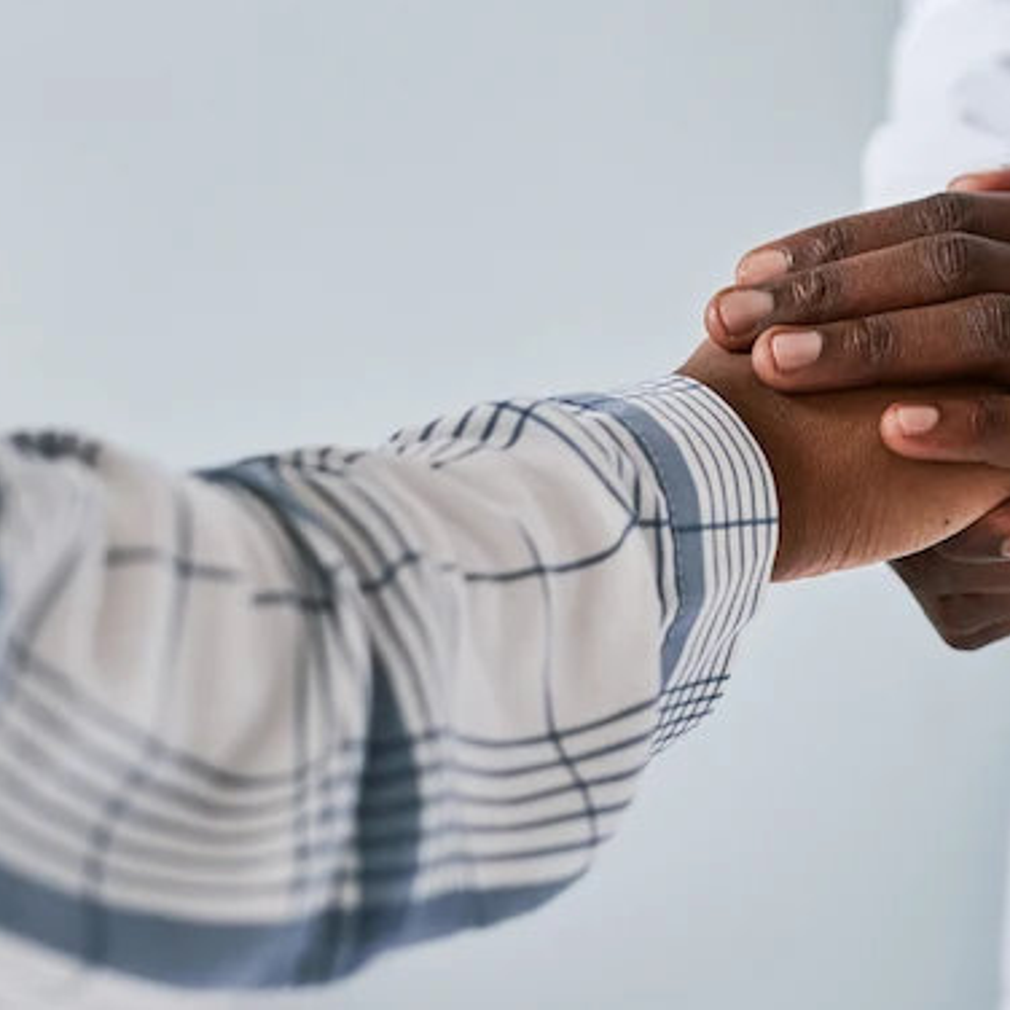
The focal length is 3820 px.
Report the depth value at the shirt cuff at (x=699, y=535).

0.88 meters

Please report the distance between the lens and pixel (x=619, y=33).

1.42 meters

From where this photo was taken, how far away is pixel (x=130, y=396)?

1.46 meters

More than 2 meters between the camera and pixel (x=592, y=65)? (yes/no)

no

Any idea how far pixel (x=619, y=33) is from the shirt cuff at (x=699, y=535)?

0.55 meters

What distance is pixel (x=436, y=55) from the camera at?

1.43 meters

